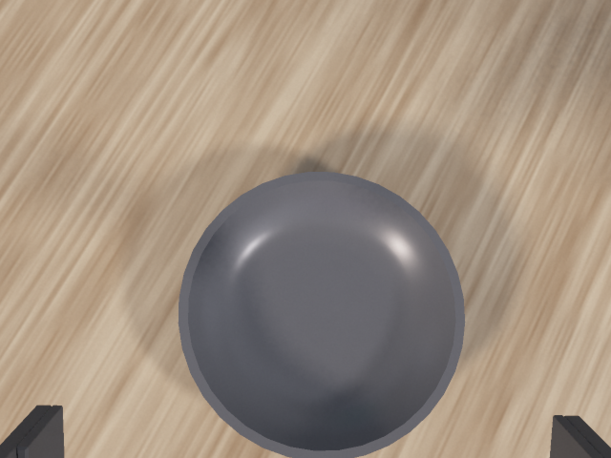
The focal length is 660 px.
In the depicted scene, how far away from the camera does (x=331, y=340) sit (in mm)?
218

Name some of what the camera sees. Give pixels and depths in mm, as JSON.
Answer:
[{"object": "bowl", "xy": [321, 316], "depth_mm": 219}]

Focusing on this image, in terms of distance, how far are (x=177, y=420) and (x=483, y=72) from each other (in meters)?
0.17

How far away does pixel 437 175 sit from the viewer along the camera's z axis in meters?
0.24

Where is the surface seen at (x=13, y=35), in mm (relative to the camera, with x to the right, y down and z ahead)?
(-104, -69, 233)

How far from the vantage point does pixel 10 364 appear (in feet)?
0.69

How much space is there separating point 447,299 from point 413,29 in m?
0.10

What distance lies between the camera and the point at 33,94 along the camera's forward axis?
0.23 metres

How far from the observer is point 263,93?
0.24 meters

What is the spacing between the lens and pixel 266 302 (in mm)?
218

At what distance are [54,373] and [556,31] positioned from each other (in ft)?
0.72

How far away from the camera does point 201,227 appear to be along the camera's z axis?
22.5cm

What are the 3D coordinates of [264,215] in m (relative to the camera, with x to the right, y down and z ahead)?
(-0.013, -0.005, 0.217)

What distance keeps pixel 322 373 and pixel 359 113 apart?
0.306 feet

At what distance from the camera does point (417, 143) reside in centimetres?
23.9
